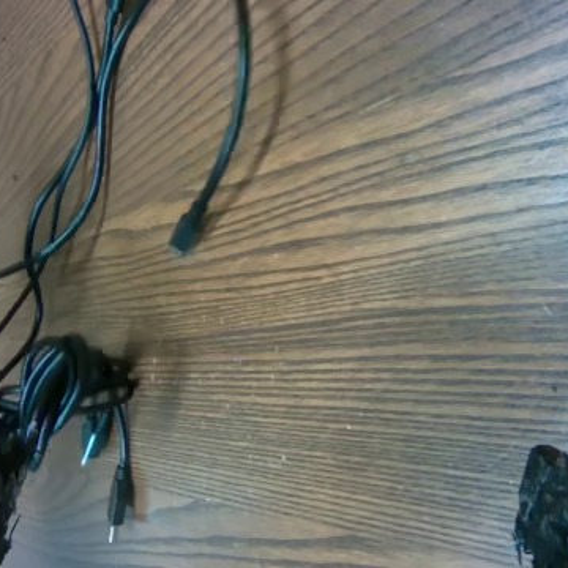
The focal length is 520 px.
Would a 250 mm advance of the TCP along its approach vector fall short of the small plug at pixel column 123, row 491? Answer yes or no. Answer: no
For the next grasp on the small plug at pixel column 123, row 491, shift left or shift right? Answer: left
